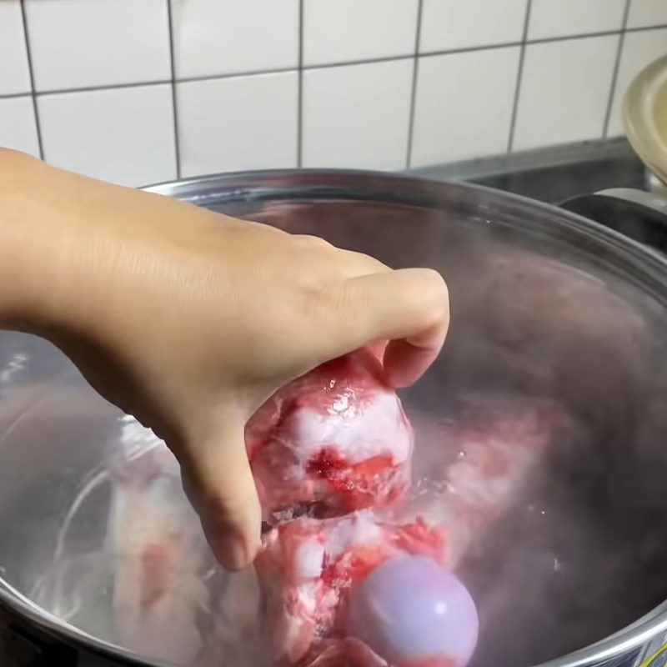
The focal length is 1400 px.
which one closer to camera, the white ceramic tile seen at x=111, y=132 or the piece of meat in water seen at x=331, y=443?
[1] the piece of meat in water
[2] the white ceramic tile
[1]
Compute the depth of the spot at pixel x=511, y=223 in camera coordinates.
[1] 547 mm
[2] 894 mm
[2]
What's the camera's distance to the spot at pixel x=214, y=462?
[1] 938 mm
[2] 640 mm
[2]
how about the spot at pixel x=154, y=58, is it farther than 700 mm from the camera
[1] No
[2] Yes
[2]
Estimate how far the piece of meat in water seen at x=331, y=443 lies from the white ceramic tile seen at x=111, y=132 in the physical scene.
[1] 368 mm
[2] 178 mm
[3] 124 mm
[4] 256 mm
[1]
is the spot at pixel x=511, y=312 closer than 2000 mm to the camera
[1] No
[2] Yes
[2]
